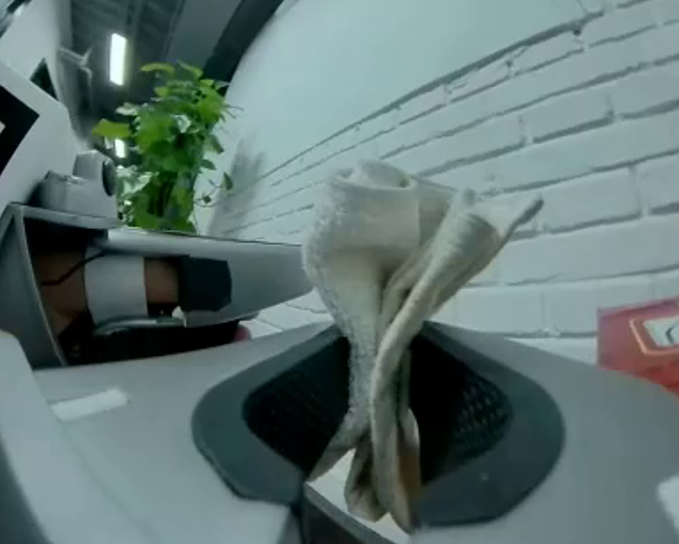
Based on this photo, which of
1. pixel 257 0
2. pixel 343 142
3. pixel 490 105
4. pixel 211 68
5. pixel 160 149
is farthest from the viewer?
pixel 211 68

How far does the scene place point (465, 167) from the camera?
0.352m

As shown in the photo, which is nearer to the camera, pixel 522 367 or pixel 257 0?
pixel 522 367

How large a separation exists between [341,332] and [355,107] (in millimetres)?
650

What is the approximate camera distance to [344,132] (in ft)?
1.991

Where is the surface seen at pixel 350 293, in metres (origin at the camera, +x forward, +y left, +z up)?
(0.097, -0.004, -0.008)

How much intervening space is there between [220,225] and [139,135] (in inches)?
23.63

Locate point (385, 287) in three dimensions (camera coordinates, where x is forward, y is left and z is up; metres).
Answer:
(0.098, -0.016, -0.006)

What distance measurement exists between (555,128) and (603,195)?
112 mm

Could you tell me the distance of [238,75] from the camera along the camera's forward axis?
2.205 metres

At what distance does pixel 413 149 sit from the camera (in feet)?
1.424

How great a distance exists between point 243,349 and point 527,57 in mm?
492

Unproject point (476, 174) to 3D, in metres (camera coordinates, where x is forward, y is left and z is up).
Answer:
(0.338, -0.199, 0.135)

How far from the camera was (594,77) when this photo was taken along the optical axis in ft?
0.613

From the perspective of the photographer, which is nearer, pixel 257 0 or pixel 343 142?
pixel 343 142

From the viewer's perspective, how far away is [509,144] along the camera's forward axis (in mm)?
294

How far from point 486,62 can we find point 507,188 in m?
0.239

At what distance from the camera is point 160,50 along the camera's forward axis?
244.2cm

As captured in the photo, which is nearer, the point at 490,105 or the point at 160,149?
the point at 490,105

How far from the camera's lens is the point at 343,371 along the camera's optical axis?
0.102 meters

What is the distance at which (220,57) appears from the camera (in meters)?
2.385

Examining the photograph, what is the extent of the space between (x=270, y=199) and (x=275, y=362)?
0.890 metres

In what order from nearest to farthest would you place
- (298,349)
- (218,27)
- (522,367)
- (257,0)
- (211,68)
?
(522,367) → (298,349) → (257,0) → (218,27) → (211,68)
